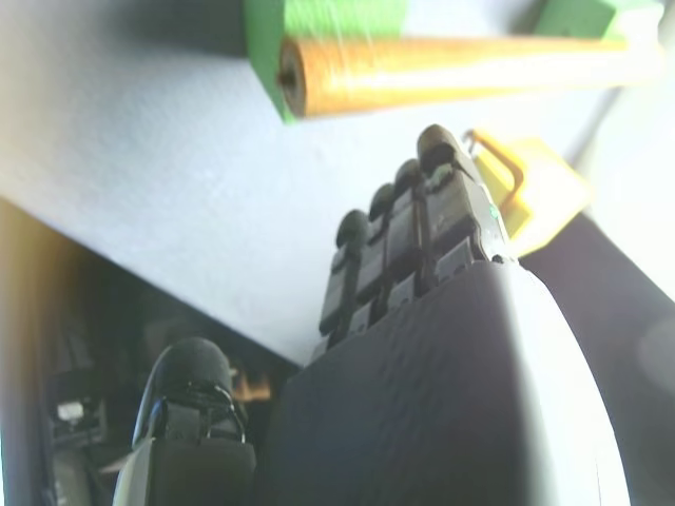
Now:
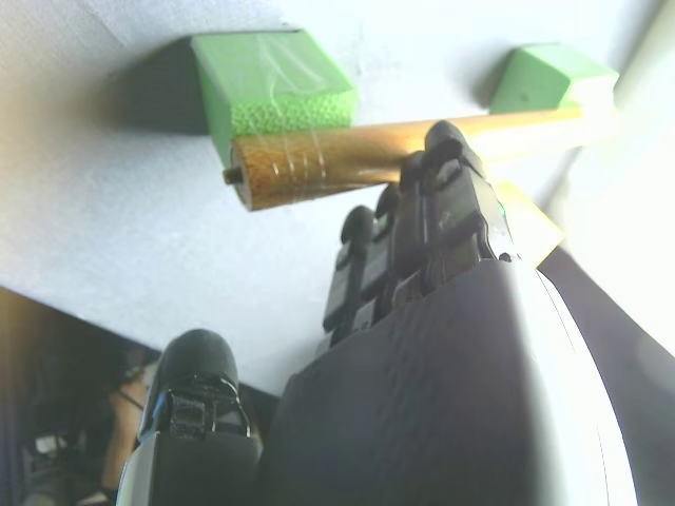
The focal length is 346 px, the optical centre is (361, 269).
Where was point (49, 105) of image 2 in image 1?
[92, 15]
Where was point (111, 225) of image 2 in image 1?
[147, 157]
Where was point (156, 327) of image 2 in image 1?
[187, 276]
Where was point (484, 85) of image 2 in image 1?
[522, 22]
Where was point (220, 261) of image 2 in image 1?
[251, 208]
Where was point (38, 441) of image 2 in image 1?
[60, 408]
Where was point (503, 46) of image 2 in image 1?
out of view
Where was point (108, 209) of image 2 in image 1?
[145, 139]
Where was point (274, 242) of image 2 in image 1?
[303, 190]
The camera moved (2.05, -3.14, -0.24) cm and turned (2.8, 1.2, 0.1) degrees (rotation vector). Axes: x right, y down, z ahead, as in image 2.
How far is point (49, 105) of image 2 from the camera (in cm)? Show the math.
Same point in image 1: (92, 15)
Lens distortion: too large to triangulate
Depth ~ 15.9 cm
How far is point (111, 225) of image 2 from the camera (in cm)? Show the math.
Same point in image 1: (147, 157)
Lens distortion: small
Corrected for the turn = (147, 157) rotated by (-2.8, -1.2, -0.1) degrees = (140, 174)
Disparity in y = 174 - 225 = -51 px
Pixels from centre = 174 - 269 = -95 px
Depth = (focal length * move down - pixels from centre * move ahead) / disparity = (346 * (-3.14) - (-95) * (-0.24)) / (-51) = (-1086.44 - 22.8) / (-51) = -1109.24 / (-51) = 21.7 cm
